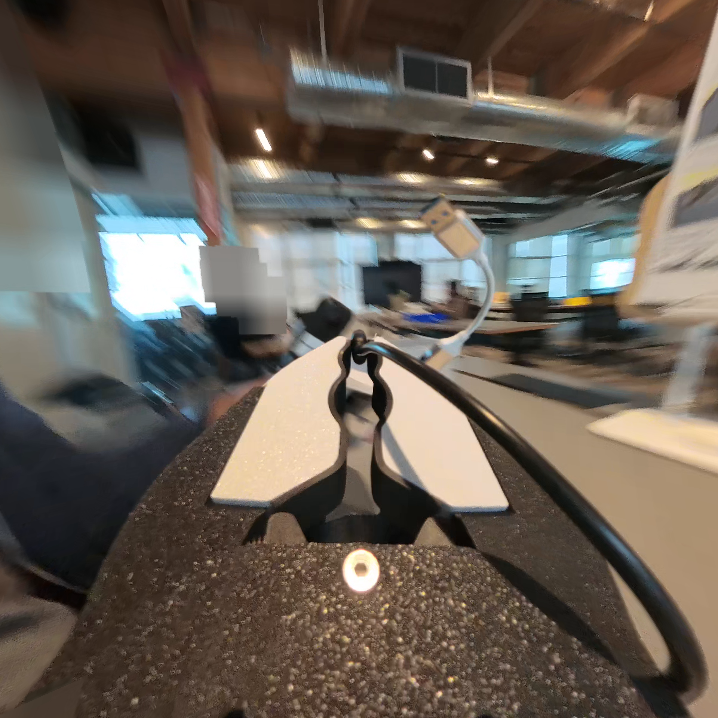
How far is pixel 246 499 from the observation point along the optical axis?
0.06 metres

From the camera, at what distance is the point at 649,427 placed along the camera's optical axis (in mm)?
416

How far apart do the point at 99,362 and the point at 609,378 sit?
5.49m

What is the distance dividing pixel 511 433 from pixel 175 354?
5291mm

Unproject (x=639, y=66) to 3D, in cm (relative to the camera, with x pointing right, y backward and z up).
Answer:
(317.9, -341.7, 331.9)

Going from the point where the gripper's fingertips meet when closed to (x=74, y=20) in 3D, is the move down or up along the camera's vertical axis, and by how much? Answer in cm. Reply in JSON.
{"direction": "up", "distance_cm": 252.9}

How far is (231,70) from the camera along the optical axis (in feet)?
8.57

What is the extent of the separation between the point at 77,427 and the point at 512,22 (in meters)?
3.73

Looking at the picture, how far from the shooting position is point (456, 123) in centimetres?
285.5

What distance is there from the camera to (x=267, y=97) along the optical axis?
273.0cm

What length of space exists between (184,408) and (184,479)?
3.83 metres

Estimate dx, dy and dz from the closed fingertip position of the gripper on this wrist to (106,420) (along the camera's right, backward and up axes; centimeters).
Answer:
(-27.6, -18.3, -7.5)

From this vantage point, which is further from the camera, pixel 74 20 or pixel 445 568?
pixel 74 20

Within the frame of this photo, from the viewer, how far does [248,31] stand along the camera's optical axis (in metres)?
2.60

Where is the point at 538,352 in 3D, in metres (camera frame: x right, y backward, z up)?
(2.942, -4.942, 0.107)

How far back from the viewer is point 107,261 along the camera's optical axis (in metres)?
3.52

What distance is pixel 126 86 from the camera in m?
2.49

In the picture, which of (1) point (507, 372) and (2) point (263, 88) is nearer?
(1) point (507, 372)

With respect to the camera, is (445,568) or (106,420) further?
(106,420)

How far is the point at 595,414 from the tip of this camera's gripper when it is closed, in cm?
51.3

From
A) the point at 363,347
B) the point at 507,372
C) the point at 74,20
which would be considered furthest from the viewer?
the point at 74,20

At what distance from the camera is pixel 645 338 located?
4064 millimetres

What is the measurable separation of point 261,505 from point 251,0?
3848mm

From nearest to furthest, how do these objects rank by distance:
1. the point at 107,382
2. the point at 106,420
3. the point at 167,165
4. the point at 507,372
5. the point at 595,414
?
1. the point at 106,420
2. the point at 595,414
3. the point at 107,382
4. the point at 507,372
5. the point at 167,165

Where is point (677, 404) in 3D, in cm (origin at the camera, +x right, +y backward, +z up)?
(45.1, -42.7, -6.4)

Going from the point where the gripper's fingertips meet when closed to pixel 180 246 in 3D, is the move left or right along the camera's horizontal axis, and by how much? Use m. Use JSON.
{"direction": "left", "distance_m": 2.643}

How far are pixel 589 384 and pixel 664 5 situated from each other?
3.96 metres
